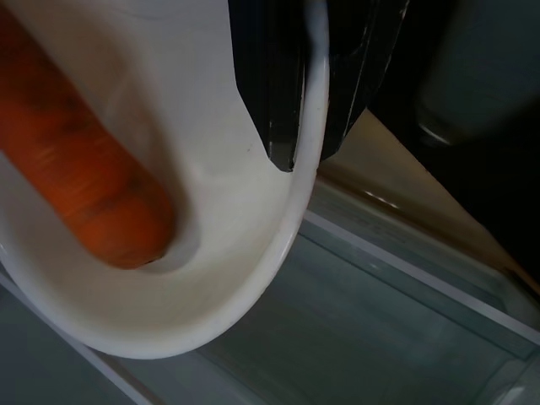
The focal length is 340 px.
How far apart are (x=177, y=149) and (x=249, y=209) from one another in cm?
4.6

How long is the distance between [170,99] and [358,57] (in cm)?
10.0

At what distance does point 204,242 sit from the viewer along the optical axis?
0.135 metres

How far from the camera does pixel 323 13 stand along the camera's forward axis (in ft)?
0.202

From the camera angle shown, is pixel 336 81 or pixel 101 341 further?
pixel 101 341

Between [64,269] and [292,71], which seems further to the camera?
[64,269]

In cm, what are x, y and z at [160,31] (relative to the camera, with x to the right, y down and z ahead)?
(-4.4, -7.3, 13.6)

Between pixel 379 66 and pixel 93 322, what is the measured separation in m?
0.118

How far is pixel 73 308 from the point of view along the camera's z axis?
0.118m

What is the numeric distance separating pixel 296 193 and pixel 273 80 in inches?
0.98

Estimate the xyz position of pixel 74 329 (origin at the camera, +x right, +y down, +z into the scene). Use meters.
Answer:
(-0.066, 0.041, 0.113)

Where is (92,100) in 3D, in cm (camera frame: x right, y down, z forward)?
(-7.8, -4.8, 14.6)

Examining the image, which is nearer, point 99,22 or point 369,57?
point 369,57

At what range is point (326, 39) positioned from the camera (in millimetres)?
62

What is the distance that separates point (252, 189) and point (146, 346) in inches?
2.49

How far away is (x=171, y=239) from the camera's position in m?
0.141

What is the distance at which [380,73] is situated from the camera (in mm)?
67

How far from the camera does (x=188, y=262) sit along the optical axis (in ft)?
0.442

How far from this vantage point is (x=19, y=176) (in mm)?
138

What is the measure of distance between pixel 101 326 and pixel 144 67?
4.18 inches

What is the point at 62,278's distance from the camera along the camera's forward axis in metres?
0.125
